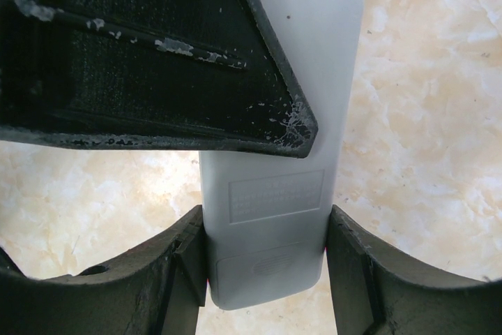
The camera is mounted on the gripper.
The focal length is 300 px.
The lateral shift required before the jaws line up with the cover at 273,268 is 0.3 centimetres to the right.
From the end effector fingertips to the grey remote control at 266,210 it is 3.7 centimetres.
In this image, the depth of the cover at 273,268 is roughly 12.8 centimetres.
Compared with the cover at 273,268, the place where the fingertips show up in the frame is higher.
